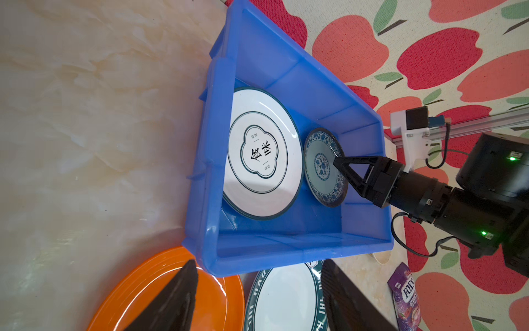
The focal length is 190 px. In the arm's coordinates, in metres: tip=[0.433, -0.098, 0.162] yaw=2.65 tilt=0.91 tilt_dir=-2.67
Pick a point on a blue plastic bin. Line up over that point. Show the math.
Blue plastic bin: at (258, 58)
Going straight down, the gripper lands at: (215, 251)
Error right in the picture ~ 0.063 m
Error up in the picture ~ 0.213 m
Picture right, in the arm's axes = (cos(yaw), sin(yaw)) = (cos(2.65), sin(2.65)) = (-0.882, 0.472)
Picture up, in the arm's axes = (-sin(yaw), cos(yaw)) = (-0.472, -0.882)
Move = error right * picture right + error up * picture up = 0.063 * (-0.882, 0.472) + 0.213 * (-0.472, -0.882) = (-0.156, -0.158) m
New position = tip + move = (0.433, -0.098) + (-0.156, -0.158) = (0.277, -0.256) m
Distance to move = sqrt((-0.156)**2 + (-0.158)**2) = 0.222 m
Lined up before moving (within 0.02 m)? 0.222 >= 0.02, so no
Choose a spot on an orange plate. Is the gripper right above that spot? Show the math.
Orange plate: at (215, 315)
Going straight down, the gripper lands at: (215, 251)
Error right in the picture ~ 0.046 m
Error up in the picture ~ -0.083 m
Picture right, in the arm's axes = (cos(yaw), sin(yaw)) = (cos(2.65), sin(2.65)) = (-0.882, 0.472)
Picture up, in the arm's axes = (-sin(yaw), cos(yaw)) = (-0.472, -0.882)
Move = error right * picture right + error up * picture up = 0.046 * (-0.882, 0.472) + (-0.083) * (-0.472, -0.882) = (-0.001, 0.095) m
New position = tip + move = (0.433, -0.098) + (-0.001, 0.095) = (0.432, -0.003) m
Distance to move = sqrt((-0.001)**2 + 0.095**2) = 0.095 m
Lined up (within 0.02 m)? 0.095 >= 0.02, so no
